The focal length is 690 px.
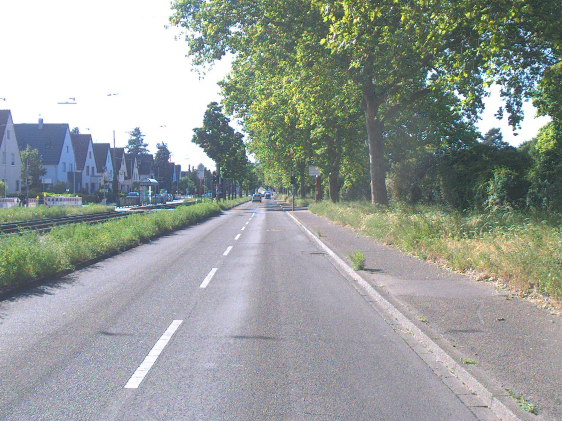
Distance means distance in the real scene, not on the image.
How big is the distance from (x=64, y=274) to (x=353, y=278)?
5.46 m

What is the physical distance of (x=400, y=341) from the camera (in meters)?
7.61

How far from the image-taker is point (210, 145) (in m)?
74.7

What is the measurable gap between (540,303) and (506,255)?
253 cm

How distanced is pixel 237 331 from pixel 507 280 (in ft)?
15.6

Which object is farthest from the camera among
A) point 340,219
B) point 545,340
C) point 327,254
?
point 340,219

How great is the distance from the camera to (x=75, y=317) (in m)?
8.89

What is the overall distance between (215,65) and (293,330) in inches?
816

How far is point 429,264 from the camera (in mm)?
14468

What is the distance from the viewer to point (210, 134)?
74.0 meters

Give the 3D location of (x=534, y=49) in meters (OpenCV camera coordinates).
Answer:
(9.62, -5.84, 25.95)

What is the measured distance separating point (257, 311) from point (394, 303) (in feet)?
6.35

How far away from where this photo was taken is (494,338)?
23.7 ft

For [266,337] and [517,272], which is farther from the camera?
[517,272]

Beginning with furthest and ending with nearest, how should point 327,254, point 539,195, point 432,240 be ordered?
point 539,195 → point 327,254 → point 432,240

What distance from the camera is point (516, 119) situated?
24.3 m

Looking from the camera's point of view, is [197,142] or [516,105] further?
[197,142]

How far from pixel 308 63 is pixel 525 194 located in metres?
11.6

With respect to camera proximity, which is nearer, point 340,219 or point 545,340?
point 545,340

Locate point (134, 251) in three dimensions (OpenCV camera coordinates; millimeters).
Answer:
(-4093, 1077, 19273)

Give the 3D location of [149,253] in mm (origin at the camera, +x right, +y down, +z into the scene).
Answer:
(-3488, 1091, 18325)

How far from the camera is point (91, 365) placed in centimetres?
640

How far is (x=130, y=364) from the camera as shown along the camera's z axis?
247 inches
